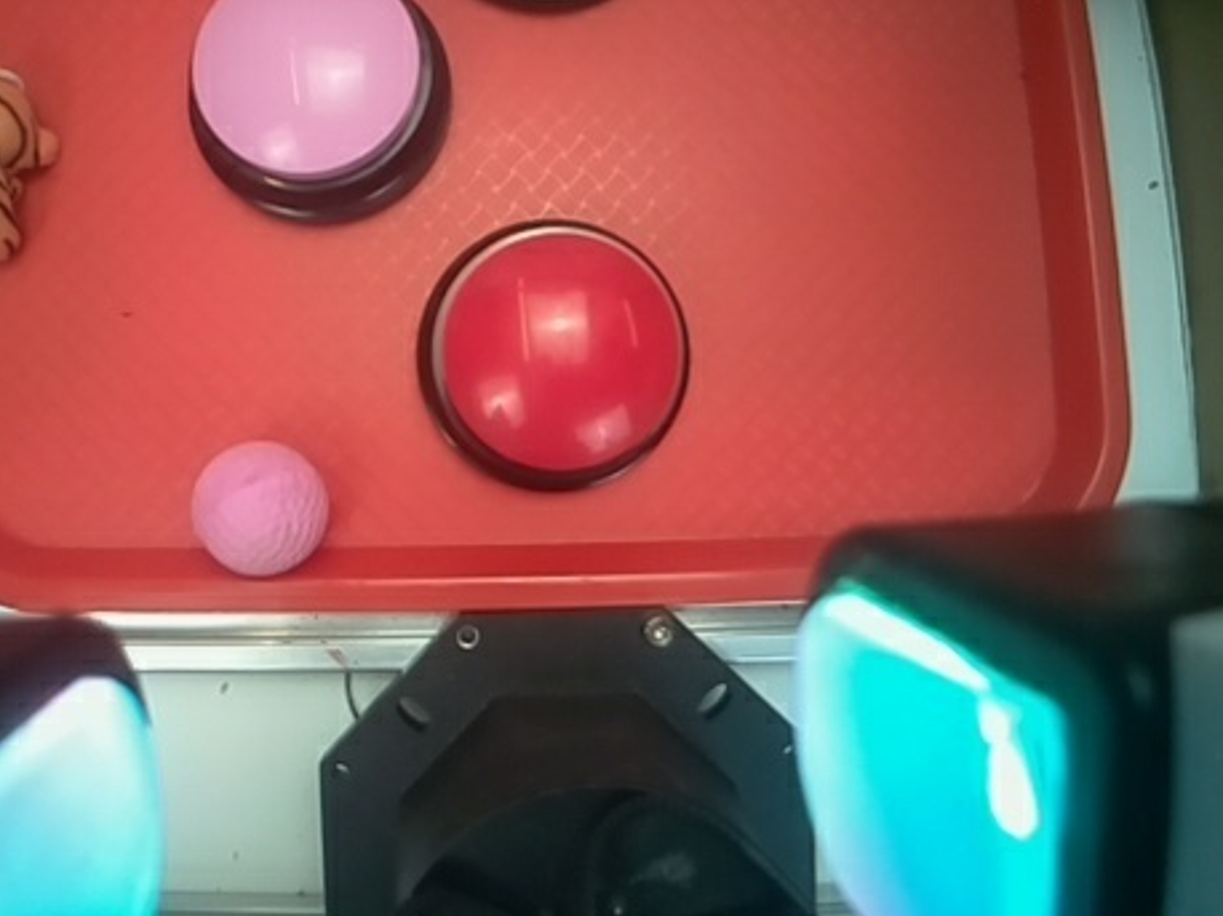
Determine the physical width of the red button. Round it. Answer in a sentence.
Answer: The breadth of the red button is about 8 cm.
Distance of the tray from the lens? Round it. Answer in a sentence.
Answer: The z-distance from the camera to the tray is 30 cm.
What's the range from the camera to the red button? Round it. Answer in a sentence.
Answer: In this image, the depth of the red button is roughly 26 cm.
